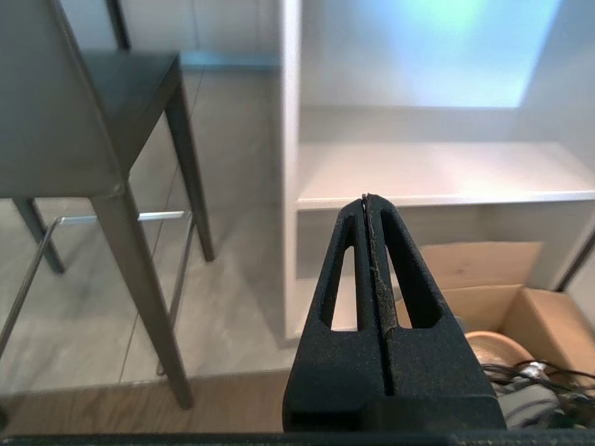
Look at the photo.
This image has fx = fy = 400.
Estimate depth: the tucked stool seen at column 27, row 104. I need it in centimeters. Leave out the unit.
42.6

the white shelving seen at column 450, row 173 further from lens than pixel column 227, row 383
No.

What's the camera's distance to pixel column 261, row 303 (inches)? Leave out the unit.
41.6

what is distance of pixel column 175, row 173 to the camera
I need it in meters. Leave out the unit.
1.516

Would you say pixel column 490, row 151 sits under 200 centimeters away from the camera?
Yes.

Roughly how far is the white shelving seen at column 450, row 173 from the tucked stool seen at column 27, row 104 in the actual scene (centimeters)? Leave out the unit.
60.2

